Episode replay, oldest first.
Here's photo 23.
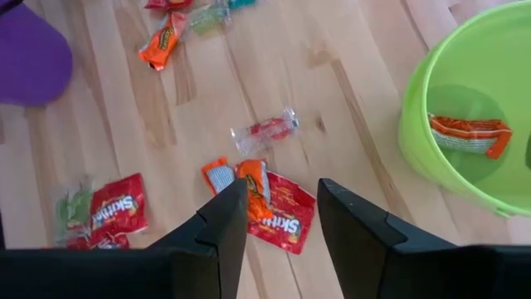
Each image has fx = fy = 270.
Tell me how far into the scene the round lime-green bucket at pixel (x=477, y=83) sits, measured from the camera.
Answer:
27.7cm
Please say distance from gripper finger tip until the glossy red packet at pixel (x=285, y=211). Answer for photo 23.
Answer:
19.5cm
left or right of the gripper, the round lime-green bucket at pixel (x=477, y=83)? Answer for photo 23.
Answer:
right
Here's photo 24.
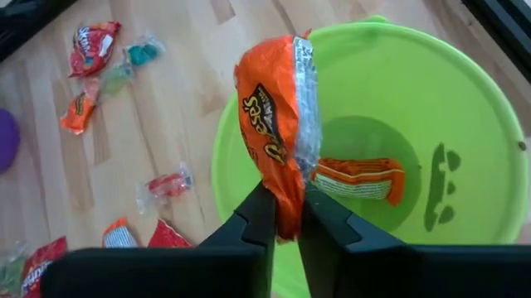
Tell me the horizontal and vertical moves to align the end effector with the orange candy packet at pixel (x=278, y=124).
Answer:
left by 0.6cm, up by 3.3cm
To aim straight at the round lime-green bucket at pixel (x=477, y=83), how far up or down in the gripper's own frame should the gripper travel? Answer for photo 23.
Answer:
up by 2.1cm
